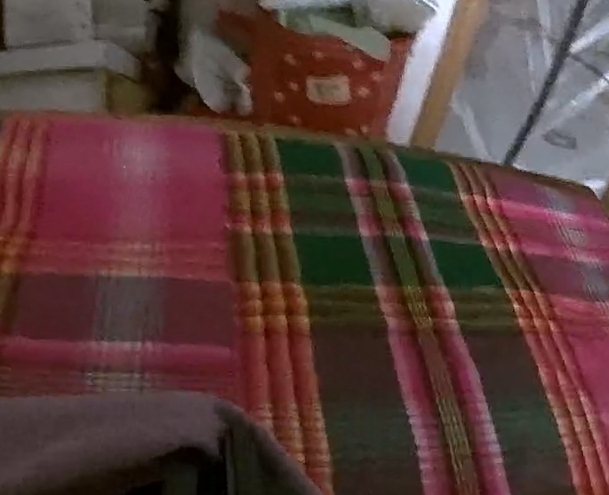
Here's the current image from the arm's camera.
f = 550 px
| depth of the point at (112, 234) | 245 millimeters |
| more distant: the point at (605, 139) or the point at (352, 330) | the point at (605, 139) |
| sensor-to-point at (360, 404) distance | 209 millimeters |
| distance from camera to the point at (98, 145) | 280 millimeters |
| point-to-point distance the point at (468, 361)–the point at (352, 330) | 56 millimeters |
